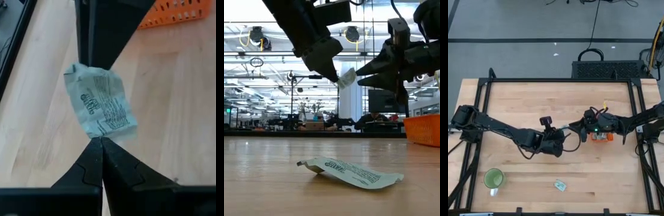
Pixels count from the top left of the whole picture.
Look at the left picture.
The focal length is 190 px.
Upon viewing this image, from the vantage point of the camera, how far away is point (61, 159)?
10.65 inches

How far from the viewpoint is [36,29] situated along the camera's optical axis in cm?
41.8

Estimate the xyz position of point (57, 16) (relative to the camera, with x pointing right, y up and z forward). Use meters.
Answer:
(-0.104, 0.190, 0.392)

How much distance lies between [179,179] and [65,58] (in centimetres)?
25.4

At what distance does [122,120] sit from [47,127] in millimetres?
217

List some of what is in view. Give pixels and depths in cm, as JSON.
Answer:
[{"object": "pale green-and-white sachet", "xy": [100, 104], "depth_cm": 11.2}]

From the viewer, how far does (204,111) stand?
21.0 cm

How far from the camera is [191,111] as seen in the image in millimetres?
215

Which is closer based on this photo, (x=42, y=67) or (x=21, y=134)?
(x=21, y=134)

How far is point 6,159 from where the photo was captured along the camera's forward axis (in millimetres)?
325

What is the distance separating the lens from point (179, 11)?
0.766ft

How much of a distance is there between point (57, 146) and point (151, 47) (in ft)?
0.62

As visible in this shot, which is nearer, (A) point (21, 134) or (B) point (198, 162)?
(B) point (198, 162)

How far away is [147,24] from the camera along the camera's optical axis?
26.7cm

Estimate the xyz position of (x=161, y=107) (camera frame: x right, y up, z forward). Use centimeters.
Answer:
(5.9, 0.1, 23.1)

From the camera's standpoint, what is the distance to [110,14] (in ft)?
0.32

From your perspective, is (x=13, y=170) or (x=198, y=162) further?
(x=13, y=170)

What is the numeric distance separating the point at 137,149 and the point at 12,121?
25.1 centimetres
